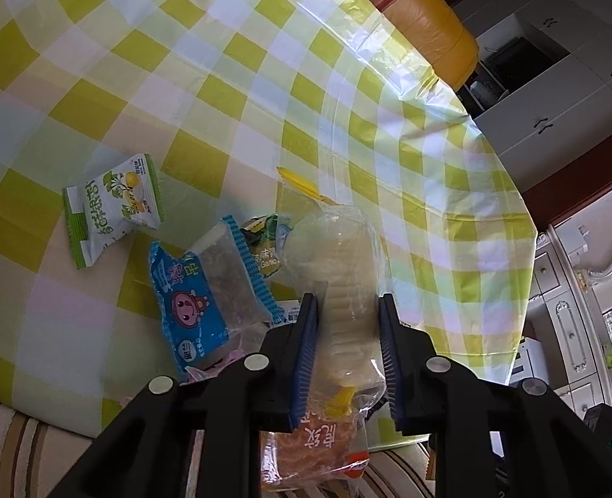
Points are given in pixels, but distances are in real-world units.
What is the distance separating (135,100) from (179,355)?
0.219m

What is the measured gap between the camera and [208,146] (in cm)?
27.2

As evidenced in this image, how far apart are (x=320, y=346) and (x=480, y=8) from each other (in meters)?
3.936

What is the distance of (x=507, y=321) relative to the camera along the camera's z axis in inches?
17.59

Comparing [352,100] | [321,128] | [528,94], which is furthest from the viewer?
[528,94]

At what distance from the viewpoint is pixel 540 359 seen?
1115 millimetres

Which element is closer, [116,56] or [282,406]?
[282,406]

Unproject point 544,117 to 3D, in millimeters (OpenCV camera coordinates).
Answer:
(1626, -902, 1580)

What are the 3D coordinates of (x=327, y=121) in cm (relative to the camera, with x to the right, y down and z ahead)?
(2.9, -18.7, 43.6)

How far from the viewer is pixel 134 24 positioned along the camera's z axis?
0.251 m

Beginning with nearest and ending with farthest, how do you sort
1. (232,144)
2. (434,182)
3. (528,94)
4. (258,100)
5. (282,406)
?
(282,406) < (232,144) < (258,100) < (434,182) < (528,94)

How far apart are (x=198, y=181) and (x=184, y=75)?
14.0cm

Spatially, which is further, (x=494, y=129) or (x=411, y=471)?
(x=494, y=129)

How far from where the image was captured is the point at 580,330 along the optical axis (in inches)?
39.96

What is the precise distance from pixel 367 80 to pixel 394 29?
122 mm

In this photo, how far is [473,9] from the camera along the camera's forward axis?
2.421 meters

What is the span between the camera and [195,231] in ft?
0.750

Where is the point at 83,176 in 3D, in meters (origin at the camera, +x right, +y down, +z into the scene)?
(-0.161, -0.047, 0.180)

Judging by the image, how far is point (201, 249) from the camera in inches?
7.16

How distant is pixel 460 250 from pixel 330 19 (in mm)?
466

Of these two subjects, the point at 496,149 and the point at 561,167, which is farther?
the point at 496,149

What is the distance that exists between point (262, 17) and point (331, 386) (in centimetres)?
48.1

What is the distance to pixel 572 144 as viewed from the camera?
1370 millimetres
